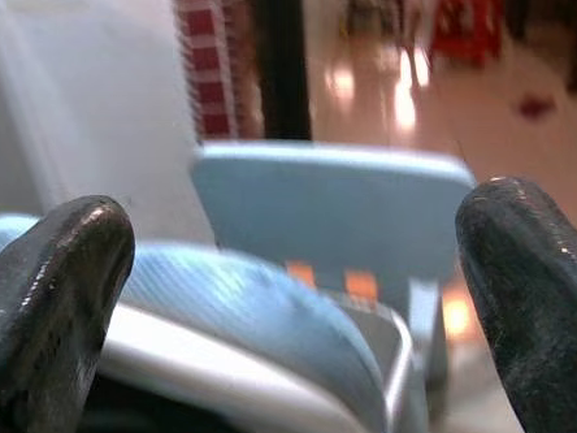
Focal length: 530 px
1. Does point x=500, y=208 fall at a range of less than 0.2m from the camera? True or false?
True.
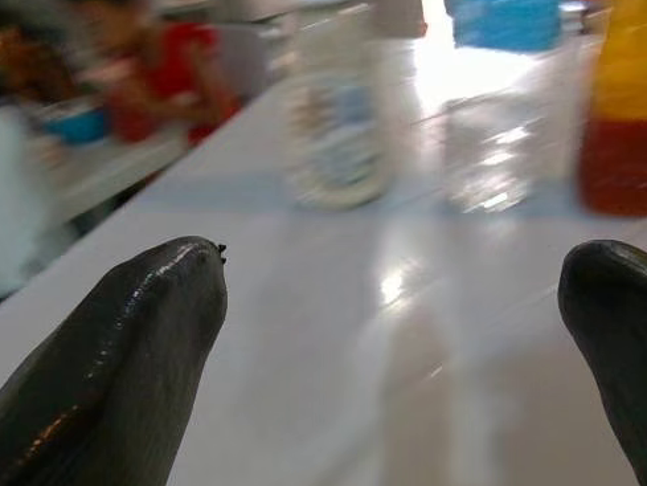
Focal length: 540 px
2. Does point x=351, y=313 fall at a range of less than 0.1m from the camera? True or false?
False.
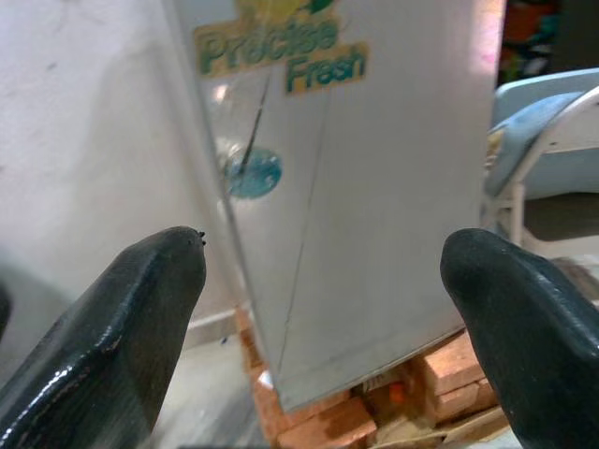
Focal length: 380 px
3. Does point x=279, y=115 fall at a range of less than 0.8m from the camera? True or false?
True.
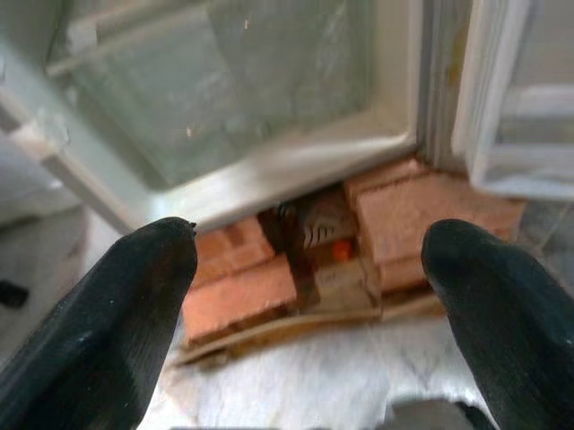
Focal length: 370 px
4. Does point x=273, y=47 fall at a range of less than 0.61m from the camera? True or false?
True.
